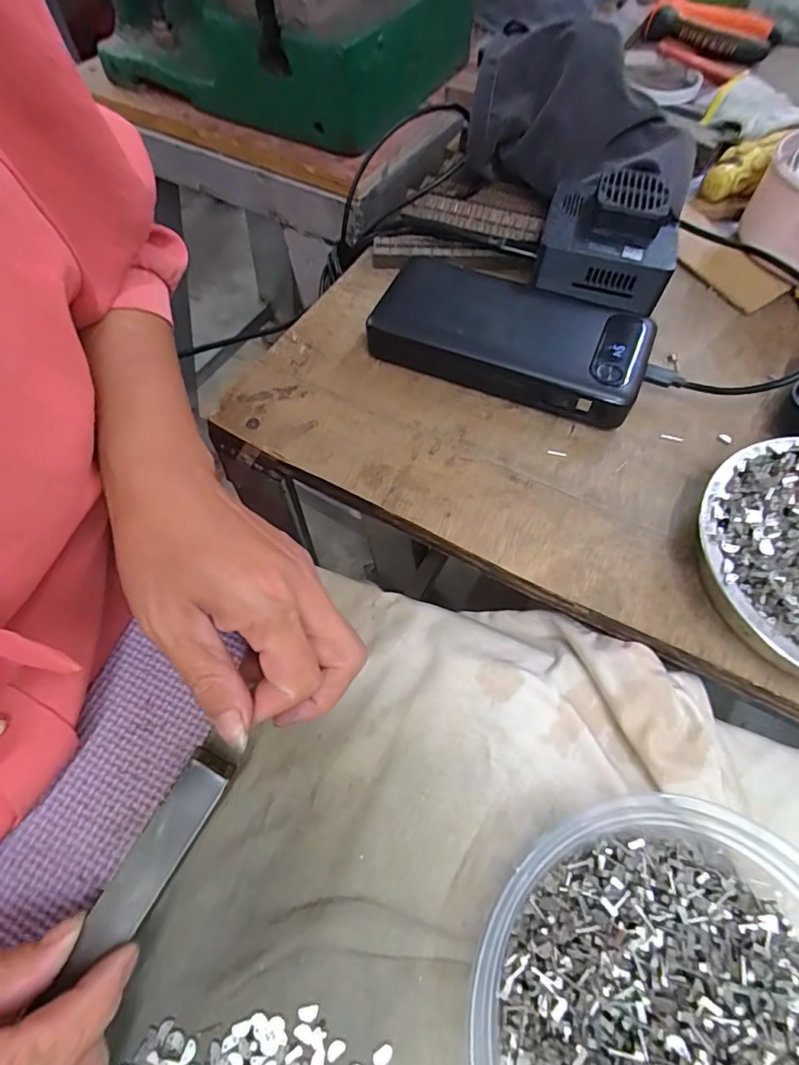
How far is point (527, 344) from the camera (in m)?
0.290
